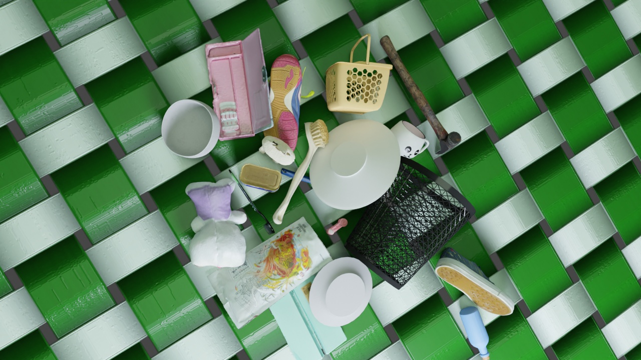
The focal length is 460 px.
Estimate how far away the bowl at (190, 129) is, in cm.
105.9
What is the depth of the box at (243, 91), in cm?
108.1
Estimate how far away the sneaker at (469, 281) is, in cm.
114.8
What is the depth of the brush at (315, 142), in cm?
108.9
